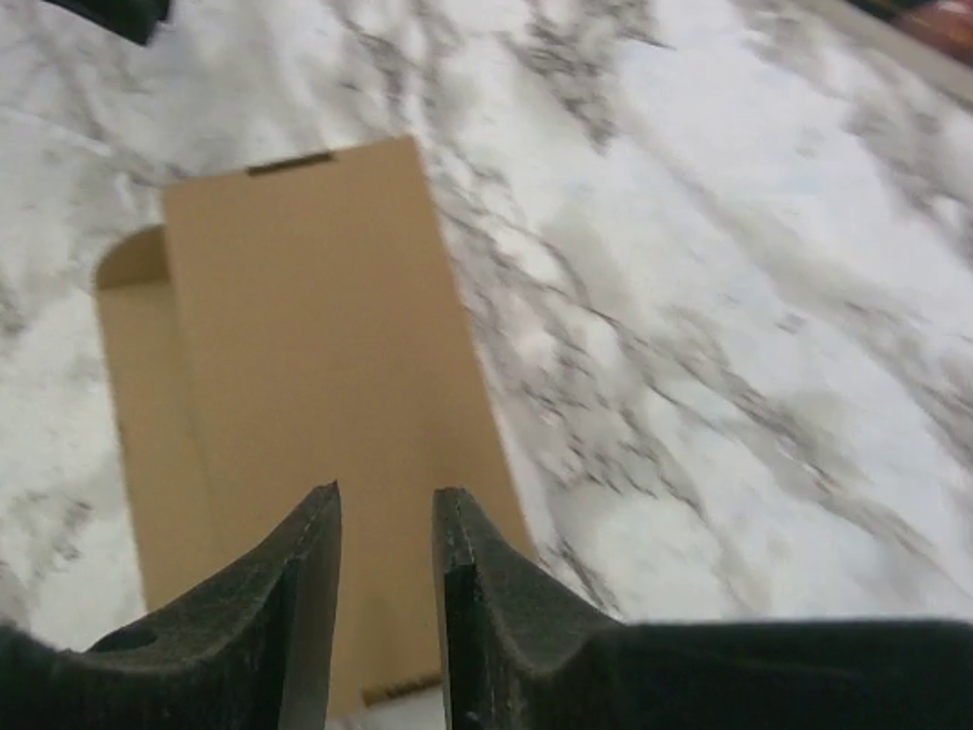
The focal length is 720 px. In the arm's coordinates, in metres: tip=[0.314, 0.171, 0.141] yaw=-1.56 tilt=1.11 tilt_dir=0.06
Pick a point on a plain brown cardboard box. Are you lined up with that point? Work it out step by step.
Plain brown cardboard box: at (289, 340)
Spot straight below the gripper: (415, 525)
Offset right in the picture ≈ -0.041 m
Offset up in the picture ≈ 0.061 m
Picture right, in the arm's axes = (cos(yaw), sin(yaw)) = (cos(-1.56), sin(-1.56)) = (0.011, -1.000)
Picture up, in the arm's axes = (-sin(yaw), cos(yaw)) = (1.000, 0.011)
Move = offset right × picture right + offset up × picture up = -0.041 × (0.011, -1.000) + 0.061 × (1.000, 0.011) = (0.061, 0.042) m
Target = tip + move = (0.314, 0.171) + (0.061, 0.042) = (0.375, 0.213) m
Length of the move = √(0.061² + 0.042²) = 0.074 m
Lined up (within 0.02 m)? 0.074 ≥ 0.02, so no
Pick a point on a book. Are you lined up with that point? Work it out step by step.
Book: at (930, 19)
Spot straight below the gripper: (415, 525)
Offset right in the picture ≈ 0.206 m
Offset up in the picture ≈ 0.200 m
Picture right, in the arm's axes = (cos(yaw), sin(yaw)) = (cos(-1.56), sin(-1.56)) = (0.011, -1.000)
Picture up, in the arm's axes = (-sin(yaw), cos(yaw)) = (1.000, 0.011)
Move = offset right × picture right + offset up × picture up = 0.206 × (0.011, -1.000) + 0.200 × (1.000, 0.011) = (0.202, -0.204) m
Target = tip + move = (0.314, 0.171) + (0.202, -0.204) = (0.516, -0.033) m
Length of the move = √(0.202² + (-0.204)²) = 0.287 m
Lined up (within 0.02 m)? 0.287 ≥ 0.02, so no
